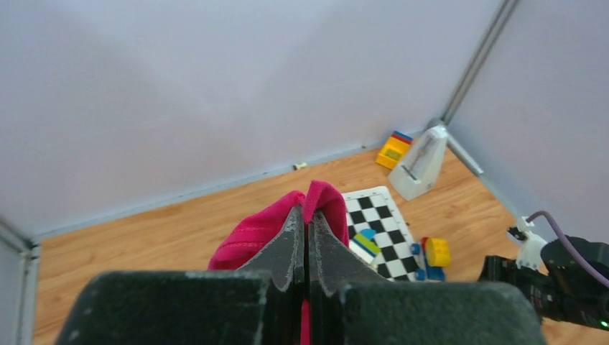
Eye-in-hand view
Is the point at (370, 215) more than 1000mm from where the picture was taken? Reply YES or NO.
NO
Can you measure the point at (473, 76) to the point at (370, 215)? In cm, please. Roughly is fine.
approx. 52cm
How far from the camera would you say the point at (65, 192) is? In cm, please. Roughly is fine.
approx. 63cm
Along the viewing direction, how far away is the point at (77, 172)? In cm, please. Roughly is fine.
approx. 61cm
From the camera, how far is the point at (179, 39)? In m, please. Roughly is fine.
approx. 0.51m
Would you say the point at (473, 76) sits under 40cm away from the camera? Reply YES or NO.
NO
